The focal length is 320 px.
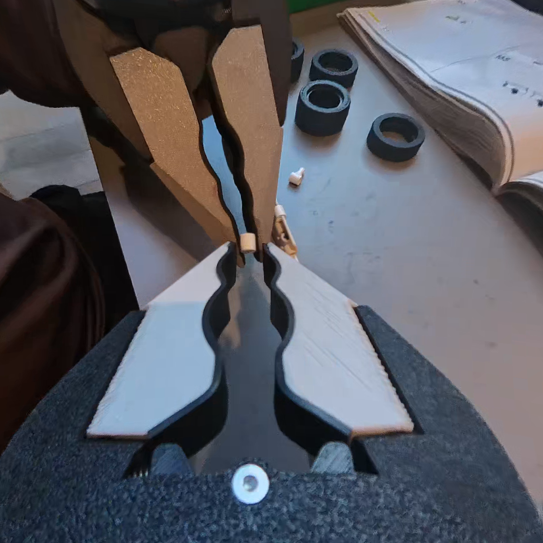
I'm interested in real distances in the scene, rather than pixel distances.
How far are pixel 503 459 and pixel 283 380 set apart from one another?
43 mm

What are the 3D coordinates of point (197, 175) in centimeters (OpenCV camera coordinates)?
(-3.3, -4.2, 14.0)

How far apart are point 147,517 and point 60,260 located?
0.269 metres

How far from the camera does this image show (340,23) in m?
0.362

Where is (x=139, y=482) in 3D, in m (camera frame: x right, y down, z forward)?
(-0.021, 0.034, 0.049)

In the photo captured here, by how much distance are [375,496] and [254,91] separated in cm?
14.7

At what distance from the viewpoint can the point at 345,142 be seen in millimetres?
277

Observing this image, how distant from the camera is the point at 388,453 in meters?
0.061

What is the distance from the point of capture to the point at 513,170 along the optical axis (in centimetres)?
25.0

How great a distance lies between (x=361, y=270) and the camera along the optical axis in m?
0.220

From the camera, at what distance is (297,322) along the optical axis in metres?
0.091

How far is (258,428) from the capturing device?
0.555ft

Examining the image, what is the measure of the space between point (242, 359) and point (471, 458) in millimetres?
137

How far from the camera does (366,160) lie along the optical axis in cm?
26.9

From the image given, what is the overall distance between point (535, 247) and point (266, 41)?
23.0cm

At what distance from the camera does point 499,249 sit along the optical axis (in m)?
0.237

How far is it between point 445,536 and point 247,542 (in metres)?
0.028

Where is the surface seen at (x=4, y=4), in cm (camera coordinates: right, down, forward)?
(-17.2, -17.1, 20.0)
